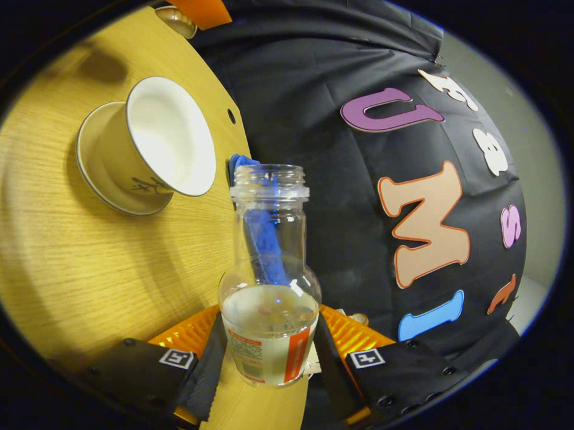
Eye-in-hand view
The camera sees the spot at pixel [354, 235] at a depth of 20 inches.
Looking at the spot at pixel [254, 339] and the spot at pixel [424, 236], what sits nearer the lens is the spot at pixel [254, 339].
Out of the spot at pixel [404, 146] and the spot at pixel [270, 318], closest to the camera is the spot at pixel [270, 318].
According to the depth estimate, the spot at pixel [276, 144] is 23 inches from the camera.
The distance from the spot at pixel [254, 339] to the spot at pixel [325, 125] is 24 inches.
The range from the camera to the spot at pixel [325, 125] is 21 inches.
